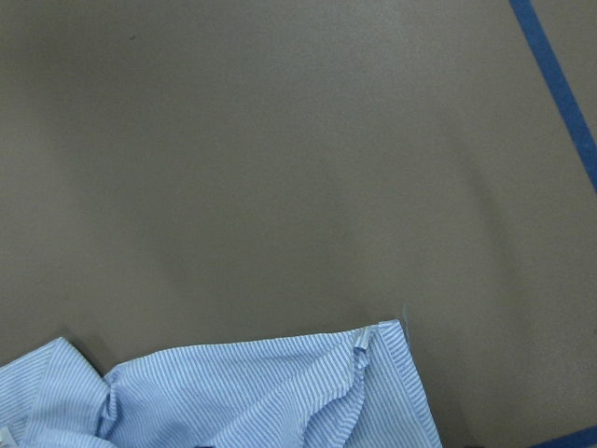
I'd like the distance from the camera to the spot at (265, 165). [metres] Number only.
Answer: 0.260
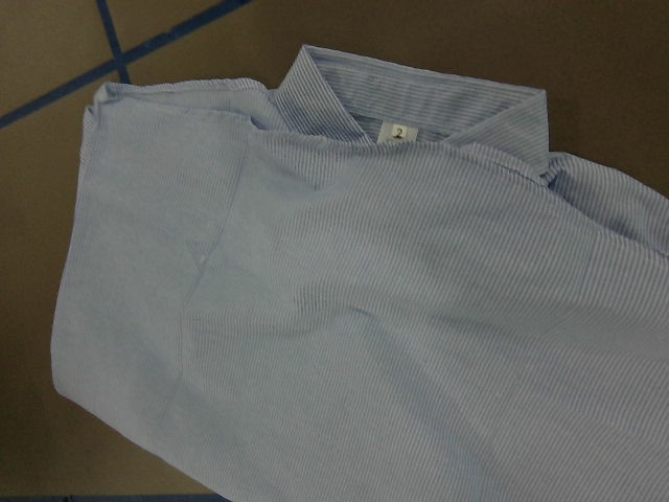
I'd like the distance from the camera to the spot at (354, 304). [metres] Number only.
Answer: 0.332
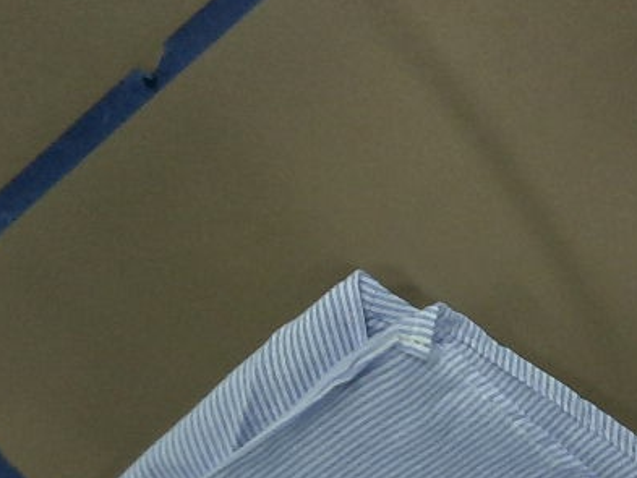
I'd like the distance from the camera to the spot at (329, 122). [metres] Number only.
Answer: 0.229
